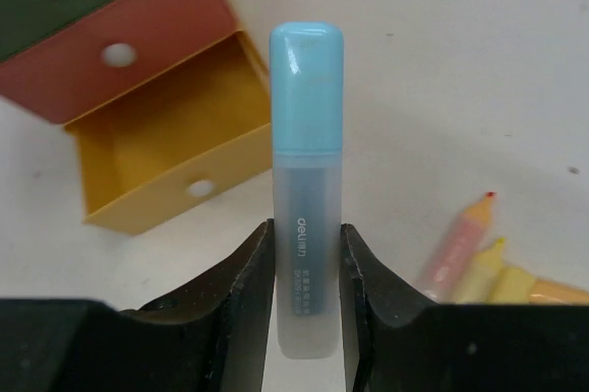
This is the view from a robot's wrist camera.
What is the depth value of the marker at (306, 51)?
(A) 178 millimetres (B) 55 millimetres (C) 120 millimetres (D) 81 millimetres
C
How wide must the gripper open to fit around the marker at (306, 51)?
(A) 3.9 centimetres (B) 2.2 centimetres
B
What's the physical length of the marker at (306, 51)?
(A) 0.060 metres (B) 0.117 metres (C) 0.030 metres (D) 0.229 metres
B
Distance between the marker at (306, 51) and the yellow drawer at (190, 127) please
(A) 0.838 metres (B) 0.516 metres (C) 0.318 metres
C
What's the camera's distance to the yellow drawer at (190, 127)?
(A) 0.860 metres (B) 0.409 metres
B
